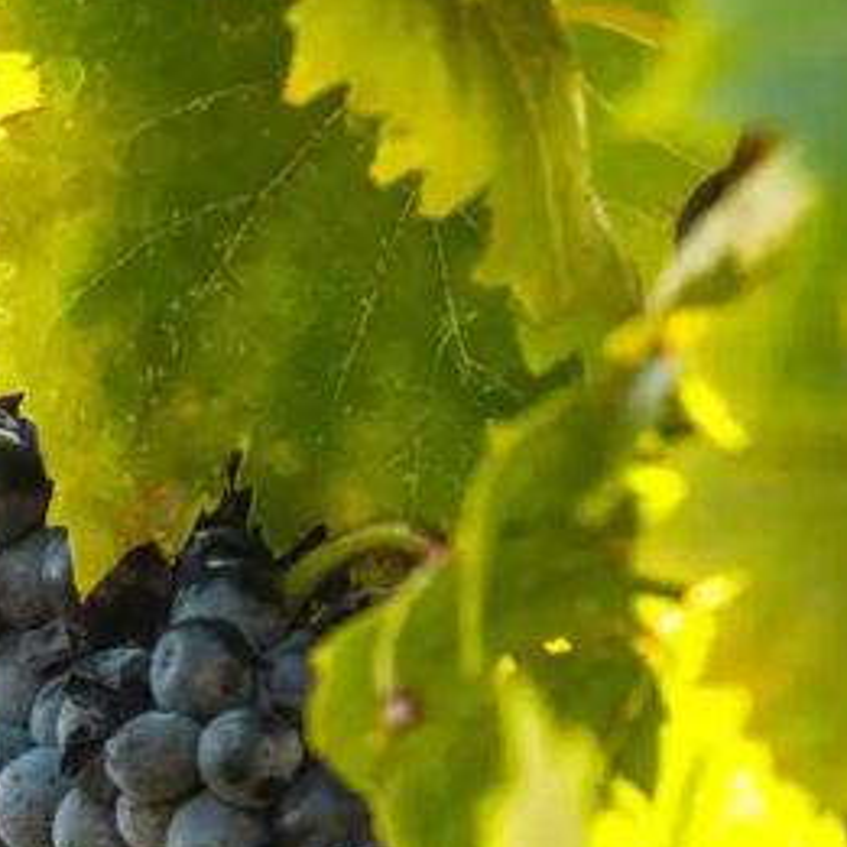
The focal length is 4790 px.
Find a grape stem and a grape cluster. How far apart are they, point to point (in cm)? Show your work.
Grape stem: at (361, 550), depth ≈ 55.8 cm
Grape cluster: at (108, 835), depth ≈ 56.4 cm
Offset in the image plane ≈ 4.4 cm
Depth offset = 56.4 − 55.8 = 0.6 cm
Distance = √(offset in the image plane² + depth offset²) = √(4.4² + 0.6²) = 4.4 cm
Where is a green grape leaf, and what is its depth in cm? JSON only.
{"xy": [442, 43], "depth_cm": 51.4}
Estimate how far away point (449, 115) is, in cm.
51.3
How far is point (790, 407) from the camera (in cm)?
46.1
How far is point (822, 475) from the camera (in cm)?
46.8
